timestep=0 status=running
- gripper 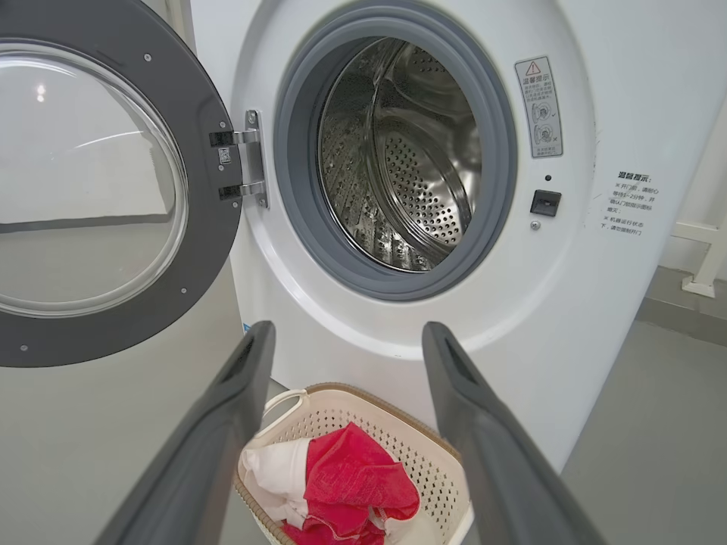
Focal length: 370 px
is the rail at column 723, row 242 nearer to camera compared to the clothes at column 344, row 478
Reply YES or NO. NO
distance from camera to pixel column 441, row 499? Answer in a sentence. Looking through the camera, pixel column 441, row 499 is about 47.6 cm away.
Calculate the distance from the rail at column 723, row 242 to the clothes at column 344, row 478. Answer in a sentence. In the real scene, the rail at column 723, row 242 and the clothes at column 344, row 478 are separated by 97.0 cm, point to point.
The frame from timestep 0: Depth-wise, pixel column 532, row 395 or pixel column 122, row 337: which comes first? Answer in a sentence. The nearer to the camera, of pixel column 532, row 395 and pixel column 122, row 337, is pixel column 532, row 395.
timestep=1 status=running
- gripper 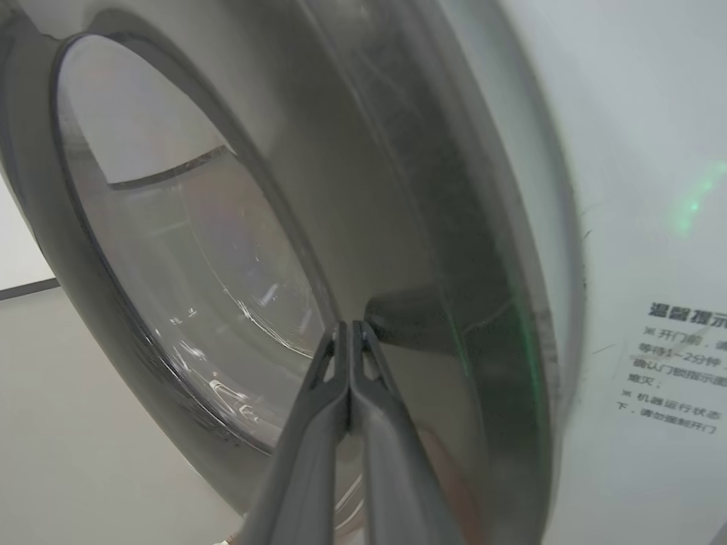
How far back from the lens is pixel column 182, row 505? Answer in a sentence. Pixel column 182, row 505 lies at roughly 56.2 cm from the camera.
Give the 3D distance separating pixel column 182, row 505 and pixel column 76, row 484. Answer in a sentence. The distance of pixel column 182, row 505 from pixel column 76, row 484 is about 21.6 cm.
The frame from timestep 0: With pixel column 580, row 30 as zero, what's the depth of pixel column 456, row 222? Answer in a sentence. With pixel column 580, row 30 set to zero depth, pixel column 456, row 222 sits at 44.7 cm.
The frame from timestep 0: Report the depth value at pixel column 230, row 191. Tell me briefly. Pixel column 230, row 191 is at a depth of 51.5 cm.
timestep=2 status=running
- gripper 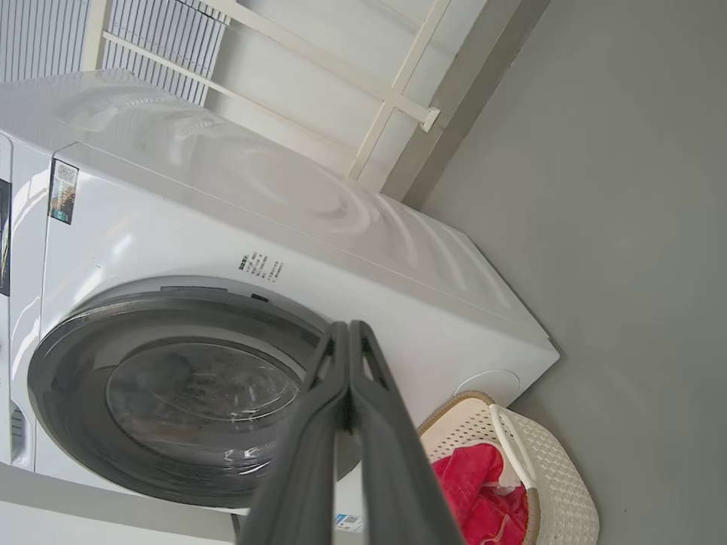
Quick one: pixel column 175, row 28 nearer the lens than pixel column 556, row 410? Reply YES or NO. NO
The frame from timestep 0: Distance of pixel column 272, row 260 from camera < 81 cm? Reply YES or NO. YES
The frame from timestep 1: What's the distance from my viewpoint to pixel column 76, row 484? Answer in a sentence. The photo places pixel column 76, row 484 at a depth of 59.6 cm.
